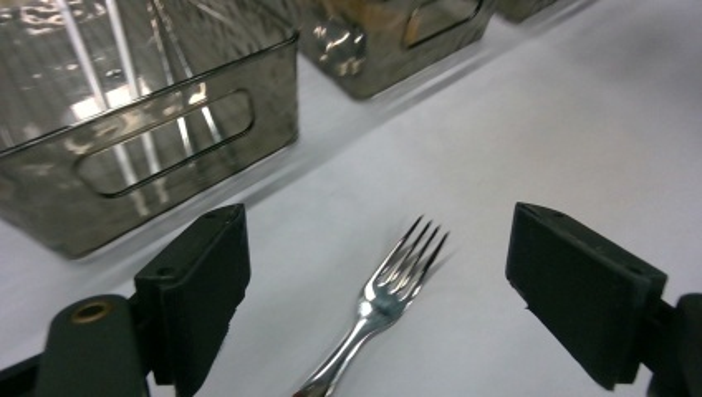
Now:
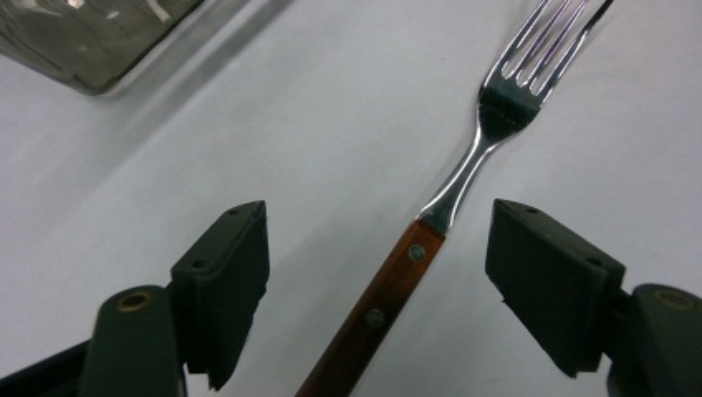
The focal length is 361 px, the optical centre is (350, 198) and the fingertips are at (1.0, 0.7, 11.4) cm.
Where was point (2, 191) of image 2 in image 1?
out of view
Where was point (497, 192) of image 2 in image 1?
[370, 374]
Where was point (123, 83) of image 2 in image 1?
[96, 253]
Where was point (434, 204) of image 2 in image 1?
[323, 374]
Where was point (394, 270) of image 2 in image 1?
out of view
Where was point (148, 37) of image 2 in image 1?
[128, 224]
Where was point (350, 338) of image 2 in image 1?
out of view
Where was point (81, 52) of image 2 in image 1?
[74, 230]
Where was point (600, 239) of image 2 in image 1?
out of view
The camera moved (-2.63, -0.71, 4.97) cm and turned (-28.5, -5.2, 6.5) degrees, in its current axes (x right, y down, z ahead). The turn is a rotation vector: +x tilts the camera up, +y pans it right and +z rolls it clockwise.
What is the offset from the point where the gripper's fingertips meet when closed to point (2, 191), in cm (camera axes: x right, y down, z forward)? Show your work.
Match in image 1: out of view, so can't triangulate
Depth by eye: about 14.2 cm
Right of the camera: about -13.9 cm
Down from the camera: about -0.3 cm
From the fingertips = (right, down, depth) - fingertips = (-13.9, -0.3, 14.2) - (1.0, 0.7, 11.4) = (-14.9, -1.0, 2.8) cm
Between the fingers? no
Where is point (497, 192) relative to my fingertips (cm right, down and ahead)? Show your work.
Match in image 1: (370, 374)
Lens distortion: small
With the camera's turn undone = (370, 374) rotated by (28.5, 5.2, -6.5) degrees = (408, 178)
Shift in x = 408 - 497 = -89 px
Pixels from centre = 408 - 350 = 58 px
Depth = (focal length * move right - pixels from centre * move ahead) / shift = (361 * (-2.63) - 58 * 4.97) / (-89) = (-949.43 - 288.26) / (-89) = -1237.69 / (-89) = 13.9 cm
Right of the camera = (x - centre x) * depth / focal length = (497 - 350) * 13.9 / 361 = 5.7 cm
Down from the camera = (y - centre y) * depth / focal length = (192 - 198) * 13.9 / 361 = -0.2 cm
From the fingertips = (right, down, depth) - fingertips = (5.7, -0.2, 13.9) - (1.0, 0.7, 11.4) = (4.7, -0.9, 2.5) cm
Between the fingers? no
